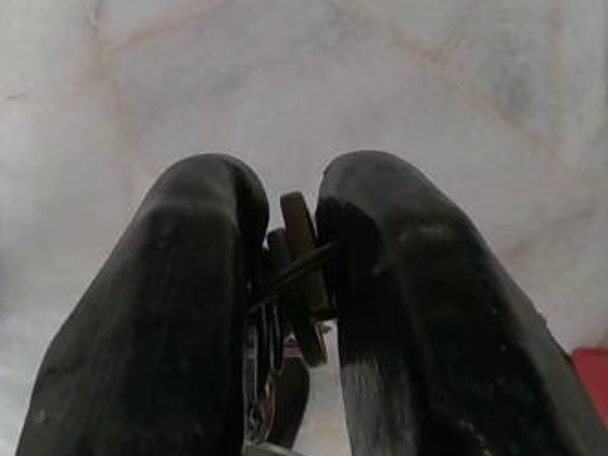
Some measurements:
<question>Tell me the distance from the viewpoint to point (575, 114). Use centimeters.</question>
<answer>Around 67.3 cm.</answer>
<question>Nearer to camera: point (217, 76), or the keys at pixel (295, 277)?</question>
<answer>That's the keys at pixel (295, 277).</answer>
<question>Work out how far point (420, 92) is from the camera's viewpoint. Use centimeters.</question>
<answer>Point (420, 92) sits about 66.8 cm away.</answer>
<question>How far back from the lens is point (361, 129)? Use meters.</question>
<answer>0.667 m from the camera.</answer>
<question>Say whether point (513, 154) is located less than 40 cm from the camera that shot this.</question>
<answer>no</answer>
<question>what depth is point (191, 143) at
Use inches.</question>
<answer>26.0 in or so.</answer>
